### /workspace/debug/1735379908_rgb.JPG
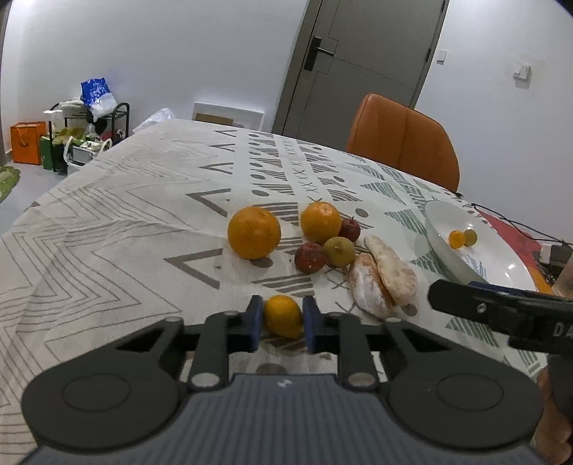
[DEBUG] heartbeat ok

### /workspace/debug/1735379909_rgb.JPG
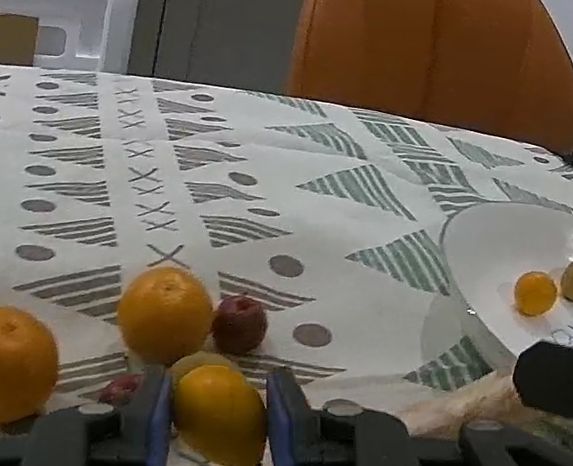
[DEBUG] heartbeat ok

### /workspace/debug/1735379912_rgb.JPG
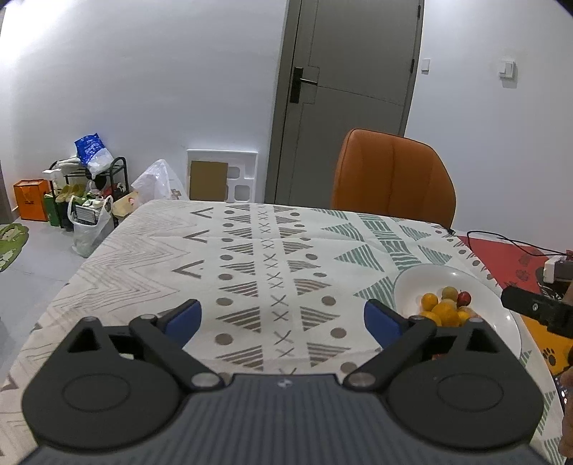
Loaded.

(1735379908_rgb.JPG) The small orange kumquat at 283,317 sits 135 millimeters from the camera.
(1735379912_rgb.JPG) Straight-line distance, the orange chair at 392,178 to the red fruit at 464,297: 567 millimeters.
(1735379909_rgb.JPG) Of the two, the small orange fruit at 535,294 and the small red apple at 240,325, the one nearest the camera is the small red apple.
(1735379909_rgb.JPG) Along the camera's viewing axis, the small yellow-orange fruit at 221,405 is 131 millimeters out.
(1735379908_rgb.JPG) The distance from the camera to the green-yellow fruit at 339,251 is 216 millimeters.
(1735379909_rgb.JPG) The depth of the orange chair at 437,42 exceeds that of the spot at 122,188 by 492 millimeters.
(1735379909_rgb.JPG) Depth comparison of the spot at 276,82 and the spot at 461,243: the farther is the spot at 276,82.
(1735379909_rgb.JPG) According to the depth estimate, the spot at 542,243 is 382 millimeters from the camera.
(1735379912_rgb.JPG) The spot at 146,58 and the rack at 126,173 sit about 794 millimeters from each other.
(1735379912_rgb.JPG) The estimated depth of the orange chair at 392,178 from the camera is 797 millimeters.
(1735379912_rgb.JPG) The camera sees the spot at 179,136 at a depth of 1518 millimeters.
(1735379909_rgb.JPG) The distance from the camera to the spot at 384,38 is 790 millimeters.
